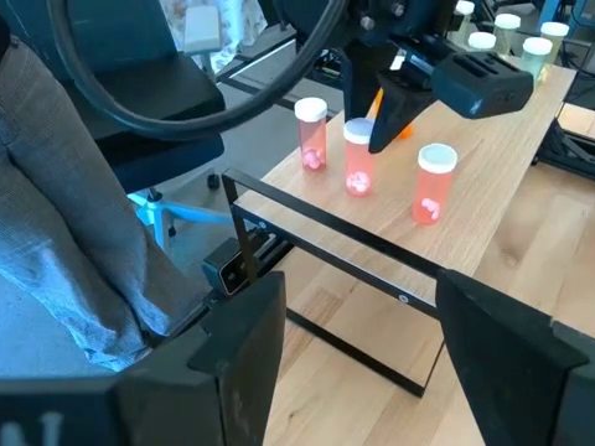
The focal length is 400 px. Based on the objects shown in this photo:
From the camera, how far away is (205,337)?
69mm

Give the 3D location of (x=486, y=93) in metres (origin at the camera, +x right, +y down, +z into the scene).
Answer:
(0.093, -0.064, 0.188)

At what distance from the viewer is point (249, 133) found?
1.95m

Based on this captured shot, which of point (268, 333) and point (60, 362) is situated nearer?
point (268, 333)

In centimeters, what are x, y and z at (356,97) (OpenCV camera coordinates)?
(4.5, -9.5, 30.0)

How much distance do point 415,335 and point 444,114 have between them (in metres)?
0.23

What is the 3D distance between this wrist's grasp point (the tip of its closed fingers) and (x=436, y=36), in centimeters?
18.8

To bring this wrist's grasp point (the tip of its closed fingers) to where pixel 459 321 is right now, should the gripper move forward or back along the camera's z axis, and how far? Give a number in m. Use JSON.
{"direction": "back", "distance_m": 0.018}

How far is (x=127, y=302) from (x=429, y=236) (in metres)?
0.98

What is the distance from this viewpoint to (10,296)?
4.699 ft

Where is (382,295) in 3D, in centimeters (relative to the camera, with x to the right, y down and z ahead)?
(9.5, 8.1, 43.9)

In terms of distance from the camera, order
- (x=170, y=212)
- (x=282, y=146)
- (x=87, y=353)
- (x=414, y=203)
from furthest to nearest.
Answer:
(x=282, y=146) → (x=170, y=212) → (x=87, y=353) → (x=414, y=203)

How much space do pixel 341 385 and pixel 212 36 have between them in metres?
0.95

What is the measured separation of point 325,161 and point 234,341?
31.0 centimetres

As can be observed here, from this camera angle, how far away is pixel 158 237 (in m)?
1.40

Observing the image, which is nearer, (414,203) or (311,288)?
(414,203)

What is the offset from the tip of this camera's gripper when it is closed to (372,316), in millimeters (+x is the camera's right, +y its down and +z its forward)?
(61, 82, 314)

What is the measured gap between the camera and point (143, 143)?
3.568 ft

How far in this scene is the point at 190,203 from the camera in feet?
5.22

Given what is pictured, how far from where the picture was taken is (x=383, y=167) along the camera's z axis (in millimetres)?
362

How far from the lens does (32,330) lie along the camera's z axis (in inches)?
52.44

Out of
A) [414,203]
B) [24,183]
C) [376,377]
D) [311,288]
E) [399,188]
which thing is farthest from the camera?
[24,183]

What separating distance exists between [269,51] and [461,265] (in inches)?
102.78

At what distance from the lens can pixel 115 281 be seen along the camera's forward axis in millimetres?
1037

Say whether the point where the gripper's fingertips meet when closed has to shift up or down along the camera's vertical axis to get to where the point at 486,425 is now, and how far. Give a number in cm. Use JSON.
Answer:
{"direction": "down", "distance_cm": 2.4}

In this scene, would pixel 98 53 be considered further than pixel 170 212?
No

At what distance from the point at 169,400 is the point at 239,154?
182.8 cm
